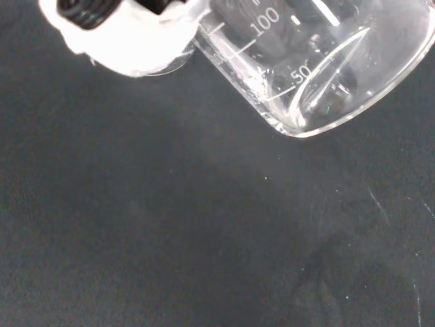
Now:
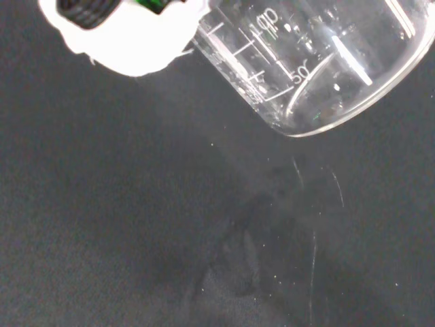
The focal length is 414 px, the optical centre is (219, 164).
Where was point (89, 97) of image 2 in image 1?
[127, 140]
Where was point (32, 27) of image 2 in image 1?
[70, 80]
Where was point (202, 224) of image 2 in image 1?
[264, 271]
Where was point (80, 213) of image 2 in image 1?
[121, 263]
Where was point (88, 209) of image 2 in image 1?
[129, 258]
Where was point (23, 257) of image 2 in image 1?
[60, 317]
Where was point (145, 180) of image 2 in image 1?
[192, 222]
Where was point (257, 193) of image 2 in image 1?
[329, 231]
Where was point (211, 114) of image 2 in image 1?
[259, 145]
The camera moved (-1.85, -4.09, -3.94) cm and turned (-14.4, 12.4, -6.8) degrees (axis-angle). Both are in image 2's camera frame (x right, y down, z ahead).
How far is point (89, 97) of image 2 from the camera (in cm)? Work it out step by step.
Match in image 1: (127, 140)
Lens distortion: small
With the camera's turn undone = (127, 140) rotated by (14.4, -12.4, 6.8) degrees = (29, 7)
Shift in y = 7 − 97 = -90 px
Pixels from centre = 7 − 164 = -157 px
Depth = (focal length × move down − pixels from centre × move ahead) ÷ shift = (414 × (-4.09) − (-157) × (-3.94)) ÷ (-90) = (-1693.26 − 618.58) ÷ (-90) = -2311.84 ÷ (-90) = 25.7 cm
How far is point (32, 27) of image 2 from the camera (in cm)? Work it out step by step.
Match in image 1: (70, 80)
Lens distortion: small
With the camera's turn undone = (70, 80) rotated by (14.4, -12.4, 6.8) degrees = (-43, -82)
Shift in y = -82 − 27 = -109 px
Pixels from centre = -82 − 164 = -246 px
Depth = (focal length × move down − pixels from centre × move ahead) ÷ shift = (414 × (-4.09) − (-246) × (-3.94)) ÷ (-109) = (-1693.26 − 969.24) ÷ (-109) = -2662.5 ÷ (-109) = 24.4 cm
